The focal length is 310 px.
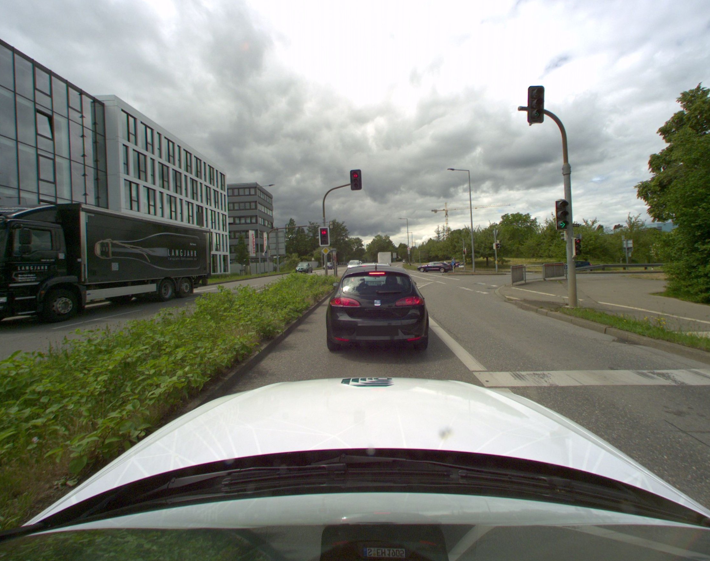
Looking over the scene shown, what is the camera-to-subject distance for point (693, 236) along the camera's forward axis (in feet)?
31.9

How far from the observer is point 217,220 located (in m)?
51.6

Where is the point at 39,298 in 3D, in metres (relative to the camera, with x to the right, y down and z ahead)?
(-8.65, 0.46, 8.84)

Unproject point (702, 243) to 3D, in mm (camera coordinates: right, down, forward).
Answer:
(11060, -1159, 9543)

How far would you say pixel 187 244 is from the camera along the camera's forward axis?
49.3 ft

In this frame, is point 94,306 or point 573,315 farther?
point 94,306

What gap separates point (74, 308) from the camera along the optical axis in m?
9.52

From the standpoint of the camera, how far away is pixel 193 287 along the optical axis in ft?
51.2

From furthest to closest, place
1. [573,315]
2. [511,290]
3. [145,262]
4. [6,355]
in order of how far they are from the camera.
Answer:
[511,290]
[145,262]
[573,315]
[6,355]

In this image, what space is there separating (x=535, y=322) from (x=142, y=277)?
13310 millimetres

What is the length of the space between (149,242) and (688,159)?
19301mm

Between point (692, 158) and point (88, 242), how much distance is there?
19444 mm

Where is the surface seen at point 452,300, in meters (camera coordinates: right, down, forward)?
(3.70, 0.73, 11.75)

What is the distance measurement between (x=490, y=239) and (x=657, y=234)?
33474 mm

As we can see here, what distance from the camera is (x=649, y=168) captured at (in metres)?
19.9

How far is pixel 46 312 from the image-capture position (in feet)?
31.4

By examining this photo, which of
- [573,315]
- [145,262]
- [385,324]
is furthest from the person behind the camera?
[145,262]

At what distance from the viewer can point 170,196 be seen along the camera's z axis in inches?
1538

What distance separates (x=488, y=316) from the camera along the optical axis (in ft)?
27.3

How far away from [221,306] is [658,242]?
1521cm

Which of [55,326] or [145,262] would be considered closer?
[55,326]

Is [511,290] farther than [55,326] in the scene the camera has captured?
Yes

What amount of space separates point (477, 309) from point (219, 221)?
5147 cm
